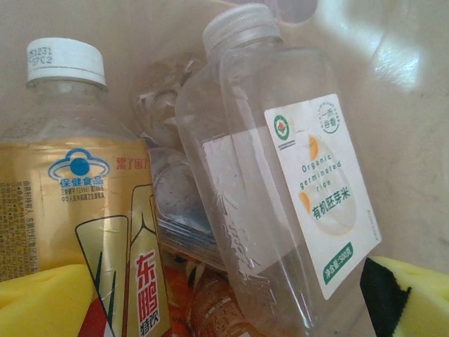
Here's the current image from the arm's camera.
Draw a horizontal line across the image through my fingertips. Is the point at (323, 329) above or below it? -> below
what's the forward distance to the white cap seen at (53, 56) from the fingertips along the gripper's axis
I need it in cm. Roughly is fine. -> 4 centimeters
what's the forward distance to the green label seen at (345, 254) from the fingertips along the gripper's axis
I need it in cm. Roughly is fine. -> 3 centimeters
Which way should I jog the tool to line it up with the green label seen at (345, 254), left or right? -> right
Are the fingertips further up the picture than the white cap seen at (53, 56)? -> no
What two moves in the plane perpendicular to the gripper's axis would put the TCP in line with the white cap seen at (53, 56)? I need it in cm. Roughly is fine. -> left: 7 centimeters, then up: 7 centimeters
